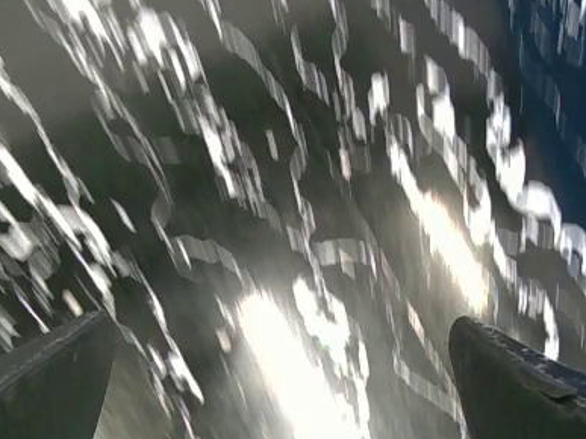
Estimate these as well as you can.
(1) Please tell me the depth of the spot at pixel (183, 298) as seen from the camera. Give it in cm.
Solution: 35.3cm
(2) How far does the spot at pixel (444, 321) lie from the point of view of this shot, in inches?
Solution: 15.1in
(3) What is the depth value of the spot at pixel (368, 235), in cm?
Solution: 38.4cm
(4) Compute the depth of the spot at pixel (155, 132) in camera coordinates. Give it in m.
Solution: 0.368m
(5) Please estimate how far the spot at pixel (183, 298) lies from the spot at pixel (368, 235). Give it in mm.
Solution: 125mm
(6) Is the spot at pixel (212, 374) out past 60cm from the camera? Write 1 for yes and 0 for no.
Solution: 0
